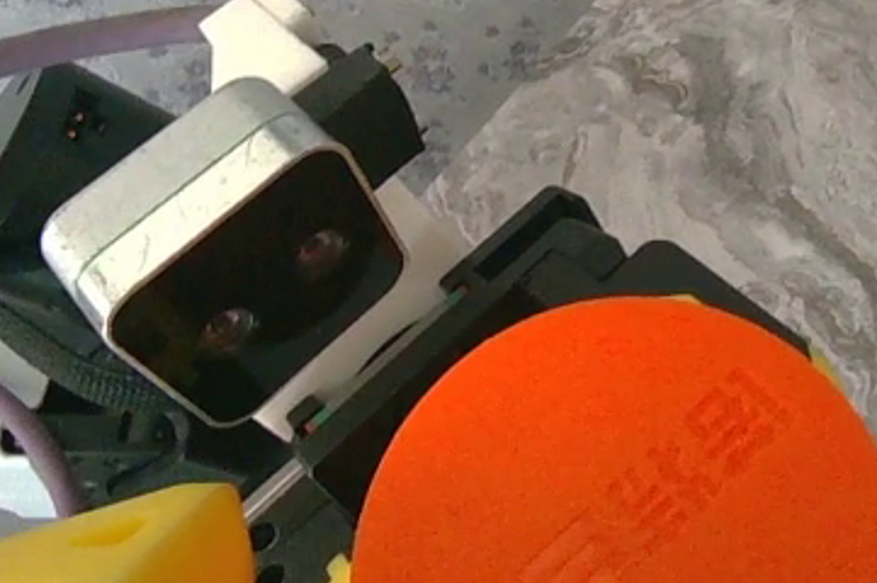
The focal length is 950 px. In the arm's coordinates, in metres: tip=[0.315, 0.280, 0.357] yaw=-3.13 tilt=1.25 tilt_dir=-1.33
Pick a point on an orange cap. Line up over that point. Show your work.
Orange cap: at (635, 538)
Going straight down, the gripper lands at: (587, 523)
Offset right in the picture ≈ 0.010 m
Offset up in the picture ≈ -0.006 m
Picture right, in the arm's axes = (cos(yaw), sin(yaw)) = (cos(-3.13), sin(-3.13)) = (-1.000, -0.012)
Picture up, in the arm's axes = (-sin(yaw), cos(yaw)) = (0.012, -1.000)
Move = offset right × picture right + offset up × picture up = 0.010 × (-1.000, -0.012) + (-0.006) × (0.012, -1.000) = (-0.010, 0.006) m
Goal = tip + move = (0.315, 0.280) + (-0.010, 0.006) = (0.305, 0.286) m
Length of the move = √((-0.010)² + 0.006²) = 0.012 m
Lined up before moving (within 0.02 m)? 0.012 < 0.02, so yes
